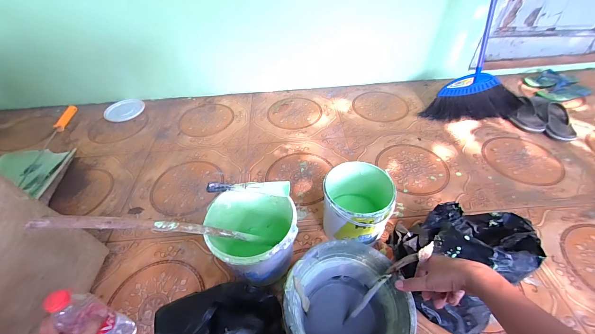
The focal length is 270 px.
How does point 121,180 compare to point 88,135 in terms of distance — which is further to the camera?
point 88,135

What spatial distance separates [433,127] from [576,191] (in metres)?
0.493

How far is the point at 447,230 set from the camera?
0.607 meters

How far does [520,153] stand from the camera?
1003 mm

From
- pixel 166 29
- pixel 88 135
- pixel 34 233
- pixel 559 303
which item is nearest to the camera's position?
pixel 34 233

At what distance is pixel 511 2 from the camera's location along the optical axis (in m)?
1.370

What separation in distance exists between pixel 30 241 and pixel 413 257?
712 mm

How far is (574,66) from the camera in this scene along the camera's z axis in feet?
4.560

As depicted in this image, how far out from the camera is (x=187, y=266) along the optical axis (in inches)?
29.50

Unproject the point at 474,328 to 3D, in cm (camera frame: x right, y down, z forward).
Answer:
(39.5, 36.1, 60.3)

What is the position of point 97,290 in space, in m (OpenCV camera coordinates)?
(-0.534, 0.331, 0.722)

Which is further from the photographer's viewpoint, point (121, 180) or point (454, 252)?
point (121, 180)

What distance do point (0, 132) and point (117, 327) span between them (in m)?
1.292

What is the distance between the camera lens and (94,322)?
1.506ft

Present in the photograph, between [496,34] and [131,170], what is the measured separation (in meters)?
1.901

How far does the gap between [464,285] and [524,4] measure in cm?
164.9

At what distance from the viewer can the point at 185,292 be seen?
0.708 meters

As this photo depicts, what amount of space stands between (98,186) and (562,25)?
7.579 feet

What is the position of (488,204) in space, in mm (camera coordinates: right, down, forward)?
(597, 118, 848)

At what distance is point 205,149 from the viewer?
3.559 ft

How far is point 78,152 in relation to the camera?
3.568 feet

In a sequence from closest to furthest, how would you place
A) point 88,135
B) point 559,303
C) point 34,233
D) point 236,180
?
point 34,233 → point 559,303 → point 236,180 → point 88,135
